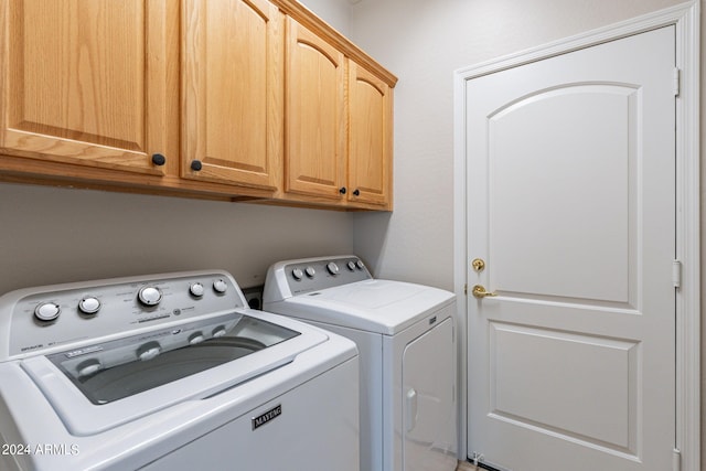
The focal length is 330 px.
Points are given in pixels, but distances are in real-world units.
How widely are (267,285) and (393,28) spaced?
1.80 meters

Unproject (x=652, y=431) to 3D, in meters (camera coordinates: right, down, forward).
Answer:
(1.29, 0.85, 1.42)

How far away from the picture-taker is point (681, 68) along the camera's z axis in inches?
53.1

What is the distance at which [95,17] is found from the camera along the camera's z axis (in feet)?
2.81

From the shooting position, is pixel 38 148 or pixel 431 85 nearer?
pixel 38 148

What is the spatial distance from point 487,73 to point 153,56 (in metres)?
1.59

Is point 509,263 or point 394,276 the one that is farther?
point 394,276

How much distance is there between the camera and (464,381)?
1874 mm

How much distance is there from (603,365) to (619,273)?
43cm

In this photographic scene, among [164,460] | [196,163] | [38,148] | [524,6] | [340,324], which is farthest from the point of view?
[524,6]

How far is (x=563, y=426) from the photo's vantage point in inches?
63.4

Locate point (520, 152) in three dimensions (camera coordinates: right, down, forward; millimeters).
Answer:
(862, -427, 1702)

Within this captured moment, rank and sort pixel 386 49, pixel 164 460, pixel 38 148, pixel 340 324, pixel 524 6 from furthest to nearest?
1. pixel 386 49
2. pixel 524 6
3. pixel 340 324
4. pixel 38 148
5. pixel 164 460

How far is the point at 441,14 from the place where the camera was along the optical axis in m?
1.95

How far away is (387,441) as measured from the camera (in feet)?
3.81

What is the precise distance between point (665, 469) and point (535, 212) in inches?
47.8

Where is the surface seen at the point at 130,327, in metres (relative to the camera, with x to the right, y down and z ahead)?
(-0.69, 0.28, 1.03)

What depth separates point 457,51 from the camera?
1894 mm

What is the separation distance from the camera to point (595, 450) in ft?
5.07

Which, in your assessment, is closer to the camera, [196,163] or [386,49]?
[196,163]

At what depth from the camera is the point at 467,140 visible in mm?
1855

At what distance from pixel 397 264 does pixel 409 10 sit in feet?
5.23

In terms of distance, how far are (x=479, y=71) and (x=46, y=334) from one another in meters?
2.12
